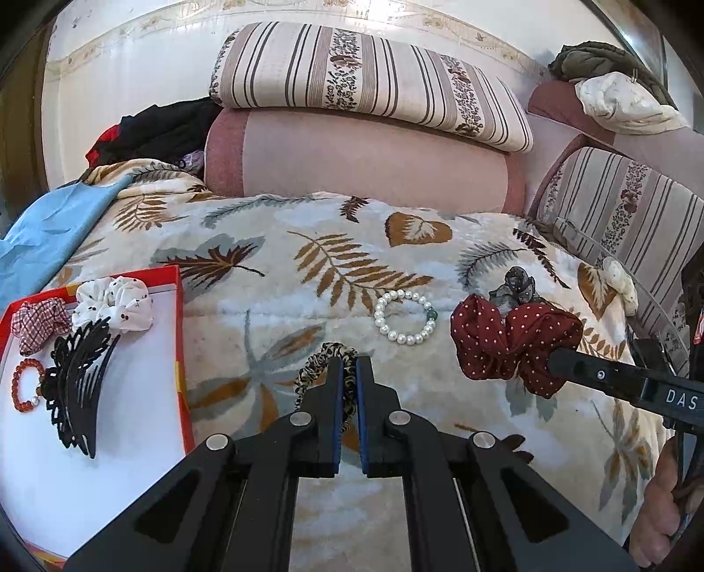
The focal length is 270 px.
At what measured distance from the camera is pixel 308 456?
0.221ft

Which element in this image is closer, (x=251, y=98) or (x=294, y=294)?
(x=294, y=294)

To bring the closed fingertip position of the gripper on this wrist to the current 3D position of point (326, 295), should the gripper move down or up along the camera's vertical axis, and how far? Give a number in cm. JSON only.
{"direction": "up", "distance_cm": 3.4}

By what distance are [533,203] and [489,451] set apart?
788 millimetres

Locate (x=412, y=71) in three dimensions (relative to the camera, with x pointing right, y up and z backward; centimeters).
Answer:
(13.5, 48.4, -42.5)

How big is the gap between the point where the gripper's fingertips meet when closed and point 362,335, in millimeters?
113

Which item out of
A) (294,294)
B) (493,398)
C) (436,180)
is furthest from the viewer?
(436,180)

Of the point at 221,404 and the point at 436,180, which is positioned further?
the point at 436,180

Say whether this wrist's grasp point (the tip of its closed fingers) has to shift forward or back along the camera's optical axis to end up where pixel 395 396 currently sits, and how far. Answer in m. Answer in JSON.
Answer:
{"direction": "back", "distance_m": 0.040}

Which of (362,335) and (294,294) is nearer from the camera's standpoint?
(362,335)

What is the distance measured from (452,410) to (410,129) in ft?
1.75

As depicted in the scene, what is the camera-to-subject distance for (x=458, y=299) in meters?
0.30

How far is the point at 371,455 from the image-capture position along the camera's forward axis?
0.07 m

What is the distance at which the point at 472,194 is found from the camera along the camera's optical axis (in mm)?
566

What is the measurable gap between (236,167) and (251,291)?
0.36 m

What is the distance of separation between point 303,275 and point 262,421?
0.17 meters

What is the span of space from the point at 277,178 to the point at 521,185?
0.62 metres

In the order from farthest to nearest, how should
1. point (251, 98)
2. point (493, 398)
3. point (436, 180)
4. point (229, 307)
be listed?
point (436, 180) > point (251, 98) > point (229, 307) > point (493, 398)

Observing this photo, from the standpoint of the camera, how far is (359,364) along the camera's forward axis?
113 mm

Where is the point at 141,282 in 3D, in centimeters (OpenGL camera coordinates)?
(-20.5, 1.2, -20.7)

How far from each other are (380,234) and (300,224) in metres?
0.12

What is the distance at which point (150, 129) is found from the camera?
1.473 ft

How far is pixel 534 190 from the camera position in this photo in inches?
23.35

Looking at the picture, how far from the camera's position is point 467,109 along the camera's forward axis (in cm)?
43.6

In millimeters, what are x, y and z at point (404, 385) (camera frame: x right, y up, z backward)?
(44, -73, -208)

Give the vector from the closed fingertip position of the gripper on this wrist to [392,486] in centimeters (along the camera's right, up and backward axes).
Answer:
(2.7, -8.8, -1.1)

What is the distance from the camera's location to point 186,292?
0.24 m
